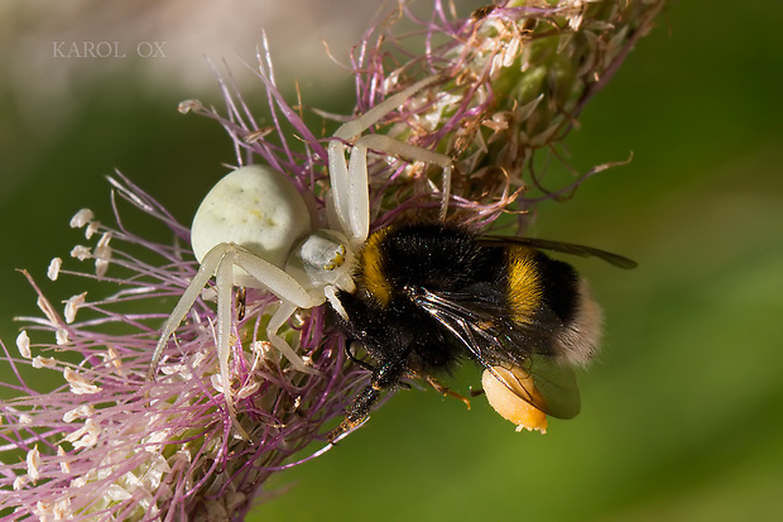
teleop here, will the bumblebee located at (470, 314) fit between the pads at 2 cm open? Return a boolean.
true
The white crab spider located at (284, 236), length end to end? Reply in plain English.
The object referred to as the white crab spider located at (284, 236) is roughly 2 cm long.
